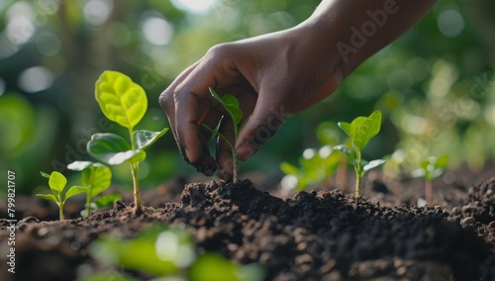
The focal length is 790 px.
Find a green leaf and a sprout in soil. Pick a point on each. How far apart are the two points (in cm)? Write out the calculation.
Green leaf: at (121, 98), depth ≈ 74.8 cm
Sprout in soil: at (127, 116), depth ≈ 75.9 cm
Gap in the image plane ≈ 1.7 cm
Depth gap = 75.9 - 74.8 = 1.1 cm
Straight-line distance = √(gap in the image plane² + depth gap²) = √(1.7² + 1.1²) = 2.0 cm
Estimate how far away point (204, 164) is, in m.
0.841
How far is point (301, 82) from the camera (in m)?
0.836
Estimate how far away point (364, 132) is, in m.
0.836
